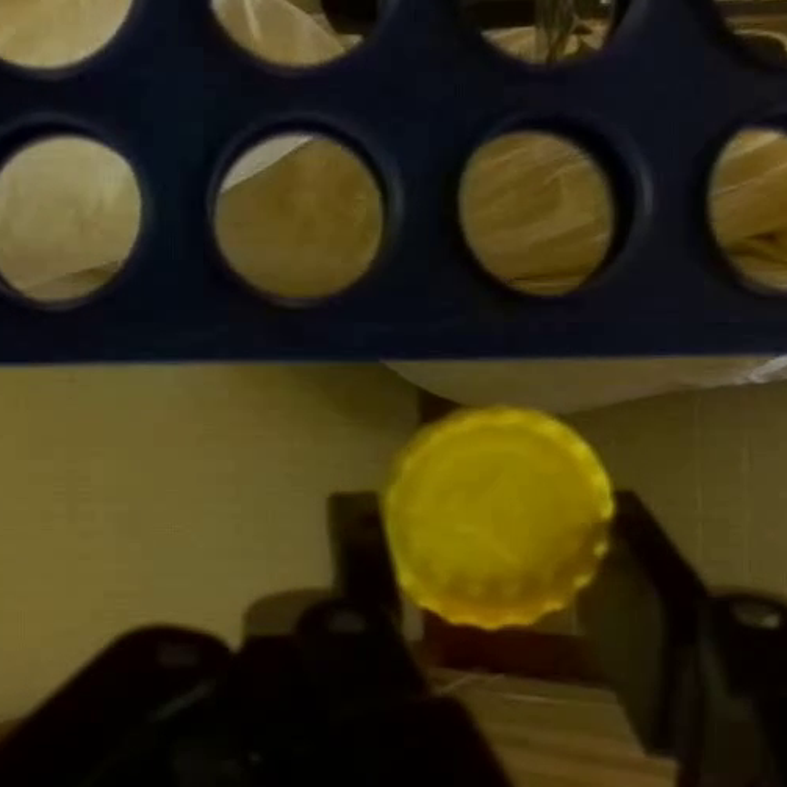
[request] Would the yellow chip go between two walls 70 mm apart?
[reply] Yes
[request] What depth would a depth sensor at the camera report for the yellow chip?
[reply] About 161 mm
